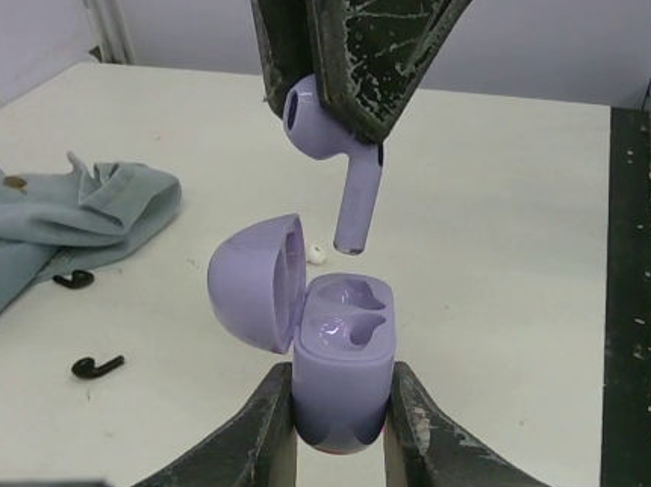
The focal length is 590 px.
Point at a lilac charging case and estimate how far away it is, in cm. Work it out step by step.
Pixel: (339, 318)
Opposite edges: (250, 227), (384, 418)
Size in pixels = √((384 - 250)² + (418 - 227)²) = 233 px
Physical size ≈ 4.6 cm
Depth = focal length × physical size / size in pixels = 590 × 4.6 / 233 = 11.6 cm
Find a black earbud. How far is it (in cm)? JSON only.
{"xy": [85, 368], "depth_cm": 37.8}
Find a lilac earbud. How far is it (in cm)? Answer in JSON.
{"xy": [314, 129], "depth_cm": 10.2}
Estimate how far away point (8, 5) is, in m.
0.70
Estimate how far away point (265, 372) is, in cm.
37.9
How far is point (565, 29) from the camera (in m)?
0.67
